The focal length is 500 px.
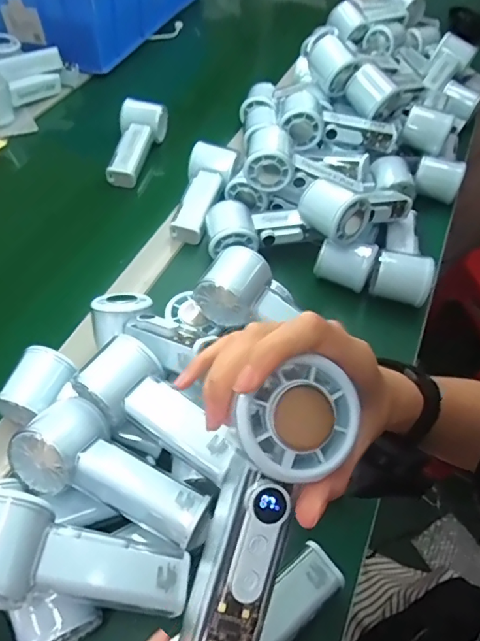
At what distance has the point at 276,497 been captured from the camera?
0.231 meters

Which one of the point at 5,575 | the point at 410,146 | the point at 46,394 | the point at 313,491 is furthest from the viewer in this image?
the point at 410,146

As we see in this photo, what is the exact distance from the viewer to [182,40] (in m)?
1.026

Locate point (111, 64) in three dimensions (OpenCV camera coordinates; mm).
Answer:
(-235, -469, 892)

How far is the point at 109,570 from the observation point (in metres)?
0.333

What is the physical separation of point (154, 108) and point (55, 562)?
2.011ft

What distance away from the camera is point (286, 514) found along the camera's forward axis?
231mm

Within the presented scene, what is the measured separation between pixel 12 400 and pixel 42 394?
0.97 inches

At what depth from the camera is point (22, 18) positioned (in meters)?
0.867

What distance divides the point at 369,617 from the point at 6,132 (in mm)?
803

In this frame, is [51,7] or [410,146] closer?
[410,146]

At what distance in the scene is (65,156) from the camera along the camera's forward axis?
2.753 ft

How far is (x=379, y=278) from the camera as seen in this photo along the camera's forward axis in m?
0.578

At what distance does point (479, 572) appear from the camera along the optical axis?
1.155 meters

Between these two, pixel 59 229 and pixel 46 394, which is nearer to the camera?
pixel 46 394

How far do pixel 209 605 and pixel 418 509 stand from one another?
111.1 cm

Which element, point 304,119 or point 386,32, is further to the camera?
point 386,32

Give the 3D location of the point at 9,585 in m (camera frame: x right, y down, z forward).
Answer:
(-0.135, 0.154, 0.296)

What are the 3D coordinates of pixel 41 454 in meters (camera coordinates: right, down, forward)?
(-0.146, 0.098, 0.368)

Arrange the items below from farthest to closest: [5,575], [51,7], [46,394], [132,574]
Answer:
[51,7] > [46,394] > [132,574] > [5,575]

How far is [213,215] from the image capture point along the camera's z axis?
1.981 feet

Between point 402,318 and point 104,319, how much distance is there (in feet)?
1.111

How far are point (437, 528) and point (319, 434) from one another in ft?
3.727
